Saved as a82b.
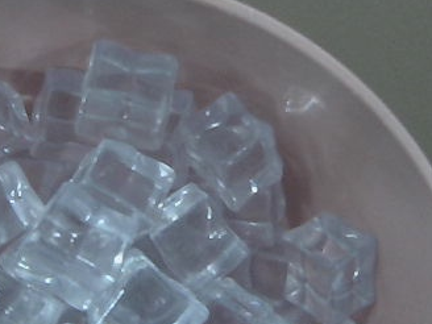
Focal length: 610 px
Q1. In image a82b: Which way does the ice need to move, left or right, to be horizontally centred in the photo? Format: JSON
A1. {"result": "right"}

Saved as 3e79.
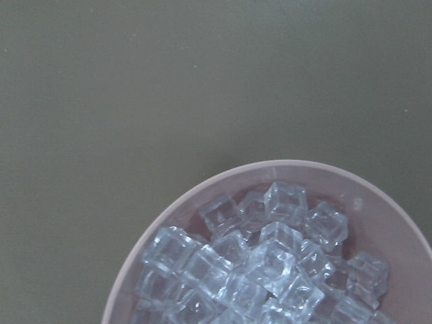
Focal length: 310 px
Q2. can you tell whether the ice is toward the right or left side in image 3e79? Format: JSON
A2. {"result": "right"}

